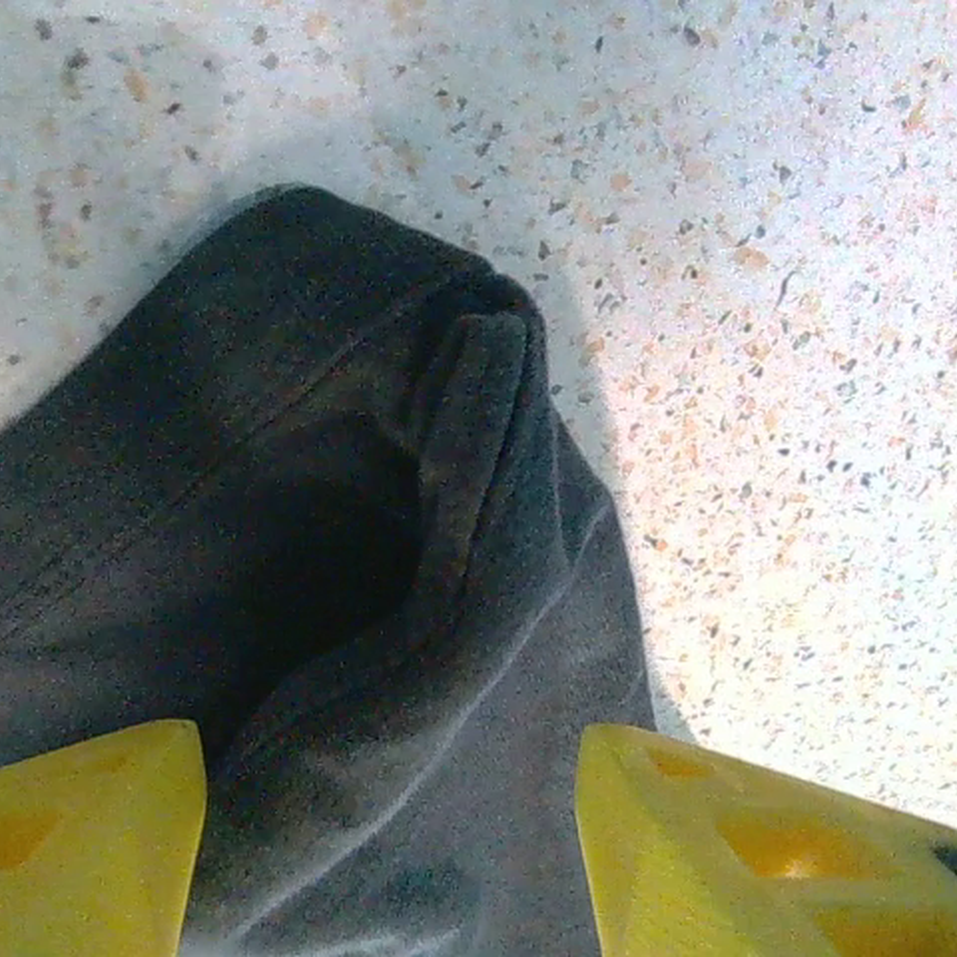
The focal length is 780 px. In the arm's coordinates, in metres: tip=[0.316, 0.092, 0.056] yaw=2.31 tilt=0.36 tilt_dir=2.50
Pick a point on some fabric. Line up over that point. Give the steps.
Fabric: pixel (306, 523)
Where the gripper would land: (352, 688)
Offset right in the image ≈ 0.000 m
Offset up in the image ≈ 0.013 m
Image right, in the arm's axes = (cos(yaw), sin(yaw)) = (cos(2.31), sin(2.31)) = (-0.674, 0.739)
Image up, in the arm's axes = (-sin(yaw), cos(yaw)) = (-0.739, -0.674)
Move = offset right × image right + offset up × image up = 0.000 × (-0.674, 0.739) + 0.013 × (-0.739, -0.674) = (-0.010, -0.009) m
New position = tip + move = (0.316, 0.092) + (-0.010, -0.009) = (0.306, 0.083) m
Distance to move = √((-0.010)² + (-0.009)²) = 0.013 m
Lined up already (within 0.02 m)? 0.013 < 0.02, so yes
